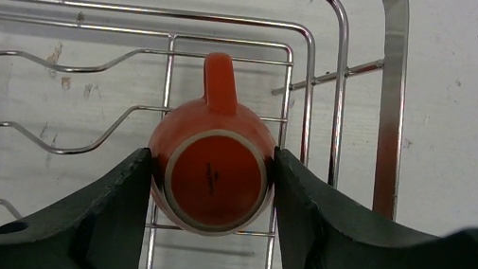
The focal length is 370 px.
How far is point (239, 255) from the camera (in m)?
0.215
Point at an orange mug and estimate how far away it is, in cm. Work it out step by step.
Location: (211, 147)
Edges: (181, 106), (243, 225)
Span in the image = √((243 − 181)² + (225 − 106)²) = 134 px
True span ≈ 5.0 cm
Distance = focal length × true span / span in the image = 370 × 5.0 / 134 = 13.8 cm
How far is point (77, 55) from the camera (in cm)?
21.7
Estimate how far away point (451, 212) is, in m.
0.221
